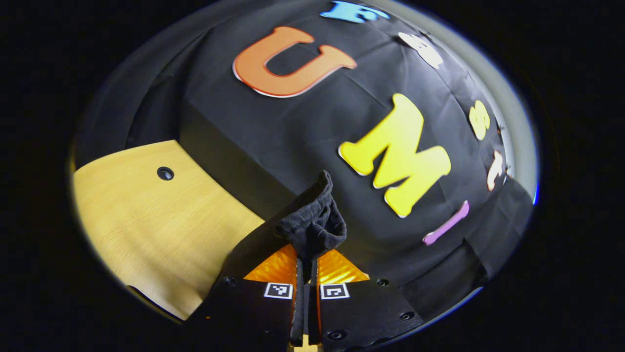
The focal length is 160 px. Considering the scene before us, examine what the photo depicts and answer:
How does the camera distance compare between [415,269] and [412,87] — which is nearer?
[412,87]

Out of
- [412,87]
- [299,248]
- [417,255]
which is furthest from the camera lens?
[417,255]

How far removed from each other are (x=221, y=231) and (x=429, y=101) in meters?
0.798

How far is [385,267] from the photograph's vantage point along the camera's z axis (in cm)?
59.5

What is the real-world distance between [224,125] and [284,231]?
40.0cm

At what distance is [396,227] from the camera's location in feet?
1.587

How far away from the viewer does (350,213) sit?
0.459 m

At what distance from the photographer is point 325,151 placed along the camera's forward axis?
40.3cm

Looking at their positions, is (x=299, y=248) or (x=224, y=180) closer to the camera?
(x=299, y=248)

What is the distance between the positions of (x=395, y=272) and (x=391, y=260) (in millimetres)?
180

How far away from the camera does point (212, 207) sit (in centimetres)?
38.1

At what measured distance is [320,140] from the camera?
1.292 ft

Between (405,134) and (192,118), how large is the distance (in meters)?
0.656

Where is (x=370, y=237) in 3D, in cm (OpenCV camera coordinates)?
(21.2, 23.9, 49.8)

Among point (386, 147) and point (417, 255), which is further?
point (417, 255)

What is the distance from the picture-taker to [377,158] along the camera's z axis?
41.5 cm

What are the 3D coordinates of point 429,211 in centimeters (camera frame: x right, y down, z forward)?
(46.4, 14.4, 47.7)

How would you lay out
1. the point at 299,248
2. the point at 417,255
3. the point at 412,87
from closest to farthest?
the point at 299,248, the point at 412,87, the point at 417,255

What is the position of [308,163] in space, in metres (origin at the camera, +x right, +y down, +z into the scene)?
(-0.009, -0.049, 0.410)

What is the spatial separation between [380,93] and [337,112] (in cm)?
15.7

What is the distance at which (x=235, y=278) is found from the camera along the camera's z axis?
0.062 m

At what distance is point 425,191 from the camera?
455 millimetres

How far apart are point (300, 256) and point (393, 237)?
21.26 inches
